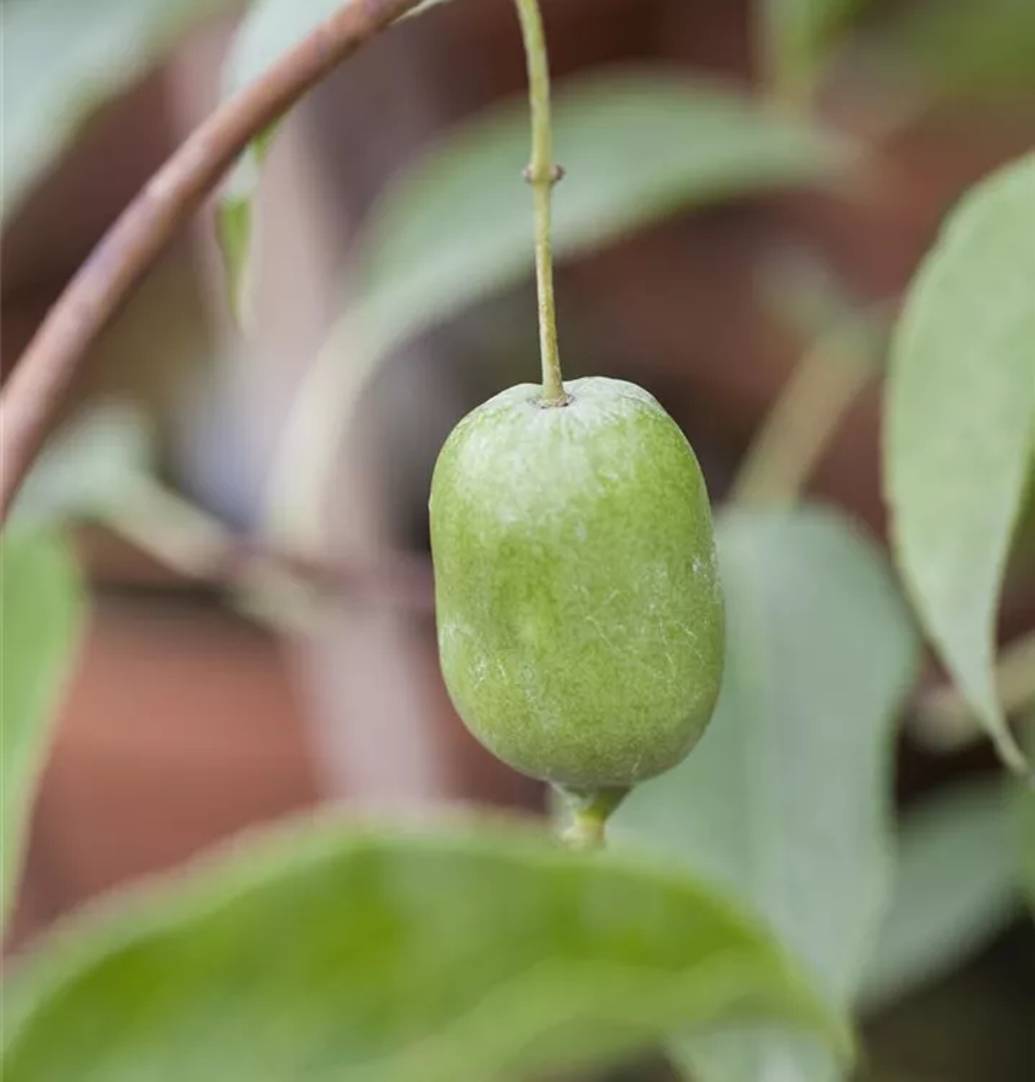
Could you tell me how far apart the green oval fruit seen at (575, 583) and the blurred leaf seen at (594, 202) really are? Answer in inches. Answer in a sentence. From the green oval fruit seen at (575, 583) to the blurred leaf seen at (594, 202) it is 3.8 inches.
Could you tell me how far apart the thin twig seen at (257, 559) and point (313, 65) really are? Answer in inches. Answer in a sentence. From the thin twig seen at (257, 559) to point (313, 65) it is 4.2 inches.
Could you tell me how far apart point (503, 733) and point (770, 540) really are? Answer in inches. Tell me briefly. From point (503, 733) to point (770, 540) it is 3.0 inches.
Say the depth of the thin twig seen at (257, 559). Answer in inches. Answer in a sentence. Judging by eye, the thin twig seen at (257, 559) is 9.7 inches from the camera.
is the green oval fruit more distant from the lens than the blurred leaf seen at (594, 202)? Nope.
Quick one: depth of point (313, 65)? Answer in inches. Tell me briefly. From the lens, point (313, 65) is about 5.8 inches away.
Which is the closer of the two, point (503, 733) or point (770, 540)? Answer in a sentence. In the comparison between point (503, 733) and point (770, 540), the closer to the camera is point (503, 733).
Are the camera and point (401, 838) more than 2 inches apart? Yep.
